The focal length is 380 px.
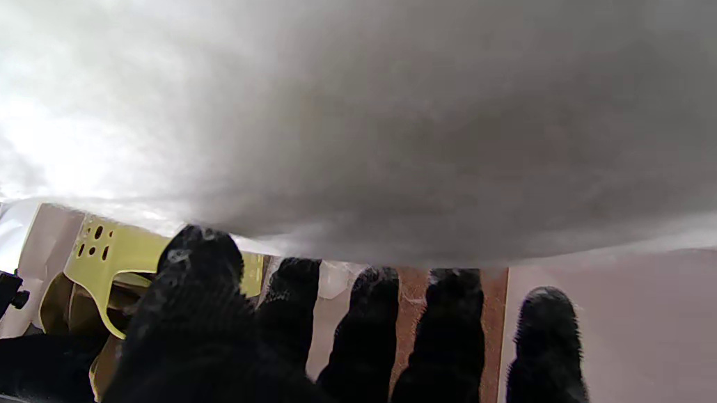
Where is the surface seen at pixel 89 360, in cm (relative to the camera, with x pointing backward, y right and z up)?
(-33.4, -24.9, -14.7)

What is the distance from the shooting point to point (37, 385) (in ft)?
1.020

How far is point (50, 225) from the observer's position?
2.716ft

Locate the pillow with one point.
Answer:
(344, 78)

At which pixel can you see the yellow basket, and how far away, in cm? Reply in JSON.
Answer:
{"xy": [108, 253], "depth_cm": 32.2}

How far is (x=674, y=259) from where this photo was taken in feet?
1.247

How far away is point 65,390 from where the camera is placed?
0.322 m

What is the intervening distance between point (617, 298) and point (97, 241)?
49.9 centimetres

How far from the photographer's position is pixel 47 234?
32.36 inches

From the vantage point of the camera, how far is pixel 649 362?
14.34 inches

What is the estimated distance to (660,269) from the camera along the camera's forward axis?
38.2 cm

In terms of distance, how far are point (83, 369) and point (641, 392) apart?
1.684 feet

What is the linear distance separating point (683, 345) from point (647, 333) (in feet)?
0.090

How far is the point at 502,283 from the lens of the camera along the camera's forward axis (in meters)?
0.429

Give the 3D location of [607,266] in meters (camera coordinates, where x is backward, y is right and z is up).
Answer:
(-0.399, 0.252, -0.066)
